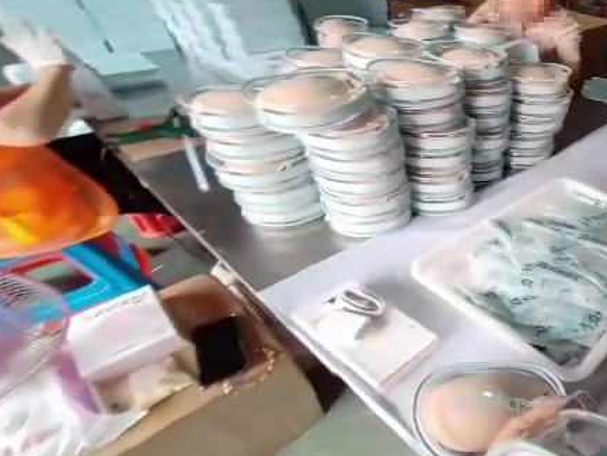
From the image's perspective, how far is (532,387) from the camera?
513 millimetres

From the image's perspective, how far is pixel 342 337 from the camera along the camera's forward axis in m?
0.712

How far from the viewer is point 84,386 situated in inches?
42.99

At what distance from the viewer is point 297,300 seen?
83.5cm

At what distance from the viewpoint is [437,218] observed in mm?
892

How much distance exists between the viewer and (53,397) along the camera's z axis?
106.4 cm

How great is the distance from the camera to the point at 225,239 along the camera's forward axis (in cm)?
104.6

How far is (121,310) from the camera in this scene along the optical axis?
124.3 cm

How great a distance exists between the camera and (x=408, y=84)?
2.348 feet
